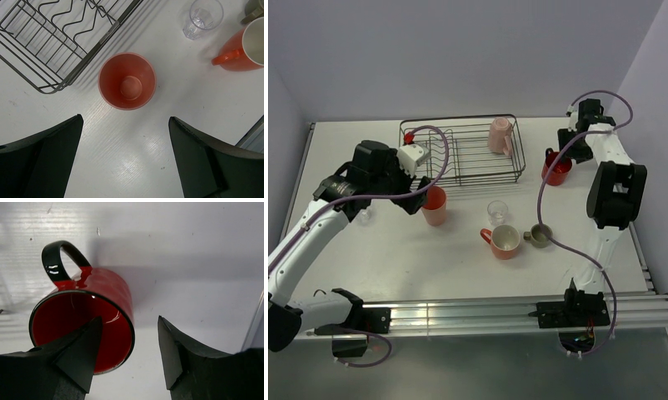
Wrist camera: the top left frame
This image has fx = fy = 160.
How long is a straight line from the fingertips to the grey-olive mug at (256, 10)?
14.4 in
